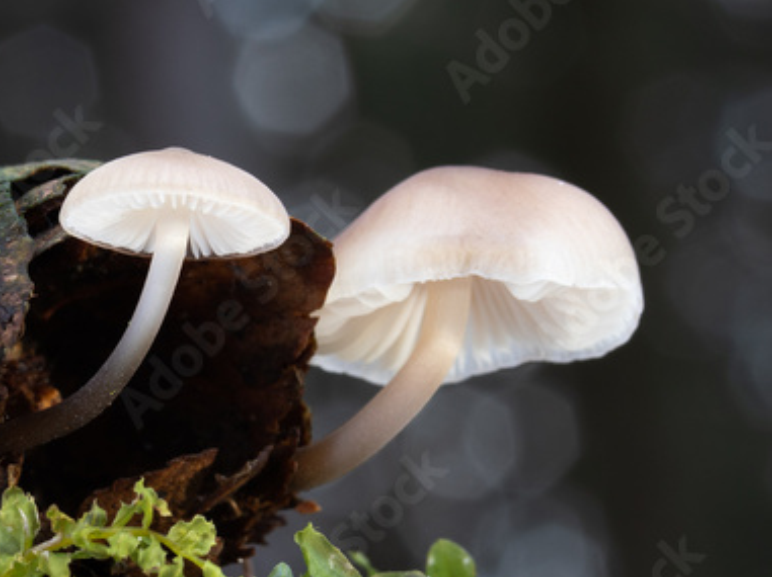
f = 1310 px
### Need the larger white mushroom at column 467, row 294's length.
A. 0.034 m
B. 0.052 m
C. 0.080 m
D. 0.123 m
A

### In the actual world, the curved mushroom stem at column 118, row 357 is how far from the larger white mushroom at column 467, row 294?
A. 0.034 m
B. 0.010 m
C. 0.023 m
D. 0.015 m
A

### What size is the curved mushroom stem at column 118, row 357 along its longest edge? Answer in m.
0.022 m

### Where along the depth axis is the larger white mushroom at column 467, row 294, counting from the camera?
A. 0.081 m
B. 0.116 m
B

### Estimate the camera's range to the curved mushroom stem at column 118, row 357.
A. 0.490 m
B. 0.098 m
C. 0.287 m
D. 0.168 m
B

